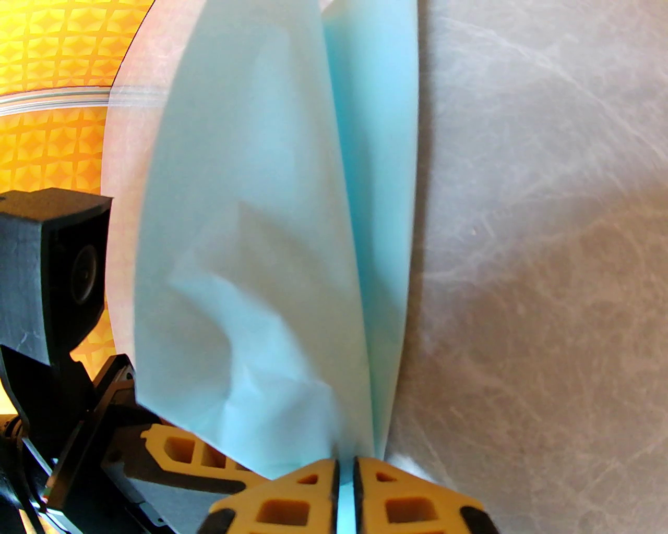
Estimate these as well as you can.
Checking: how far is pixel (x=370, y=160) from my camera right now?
about 8.2 cm

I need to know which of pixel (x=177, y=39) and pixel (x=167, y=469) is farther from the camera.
pixel (x=177, y=39)

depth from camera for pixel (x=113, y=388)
about 11.3 cm

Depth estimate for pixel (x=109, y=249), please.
about 43.6 cm

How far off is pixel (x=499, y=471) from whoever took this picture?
about 7.3 cm

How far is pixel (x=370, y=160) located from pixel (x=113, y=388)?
about 12.5 cm

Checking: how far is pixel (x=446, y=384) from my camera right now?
about 8.3 cm

